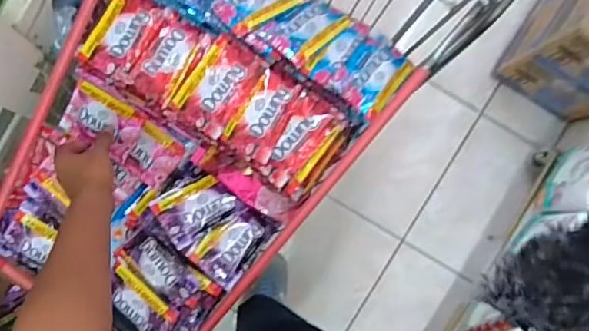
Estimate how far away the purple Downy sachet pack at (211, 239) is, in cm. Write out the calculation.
Edges: (151, 200), (245, 271)
Real size ≈ 15.2 cm
Size in the image = √((245 − 151)² + (271 − 200)²) = 118 px
Focal length ≈ 520 px
Distance = focal length × real size ÷ size in the image = 520 × 15.2 ÷ 118 = 67.0 cm
